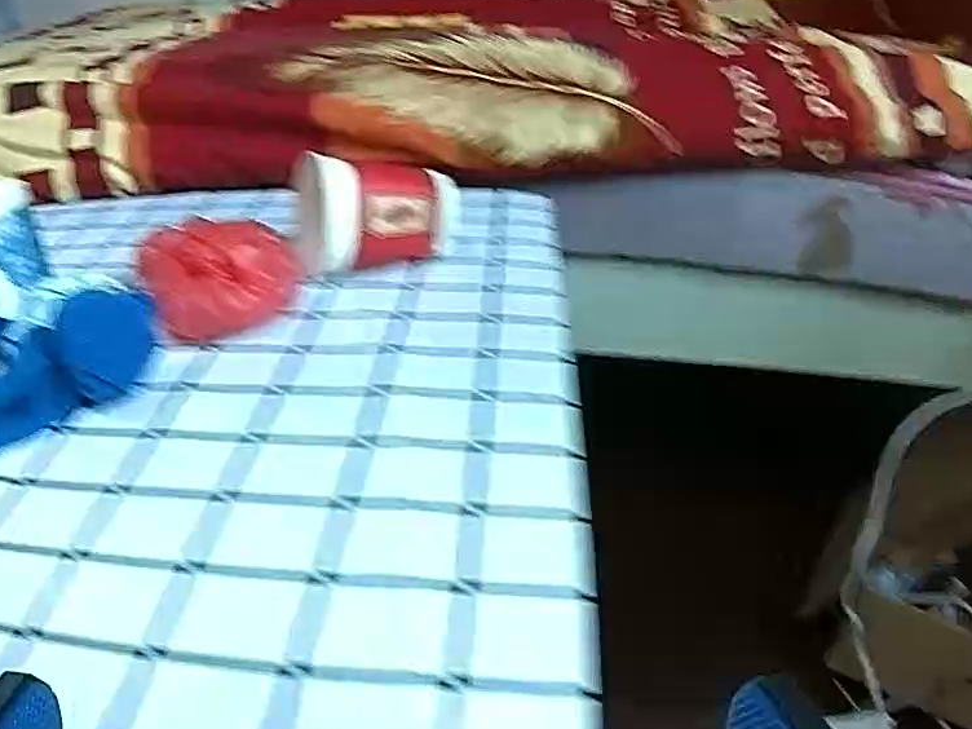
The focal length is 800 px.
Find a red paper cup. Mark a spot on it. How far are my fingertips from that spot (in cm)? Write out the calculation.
Where the fingertips would meet: pixel (399, 669), depth ~ 12.9 cm
Red paper cup: pixel (367, 215), depth ~ 42.2 cm
Forward = object depth - fingertip depth = 42.2 - 12.9 = 29.3 cm
Right of the fingertips ~ -1.5 cm
Down from the fingertips ~ -16.5 cm
Straight-line distance = sqrt(forward**2 + right**2 + down**2) = sqrt(29.3**2 + (-1.5)**2 + (-16.5)**2) = 33.7 cm
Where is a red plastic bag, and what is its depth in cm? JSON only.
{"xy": [216, 279], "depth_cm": 38.1}
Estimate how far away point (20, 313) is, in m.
0.344
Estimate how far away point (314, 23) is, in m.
0.913
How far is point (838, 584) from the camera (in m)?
0.720
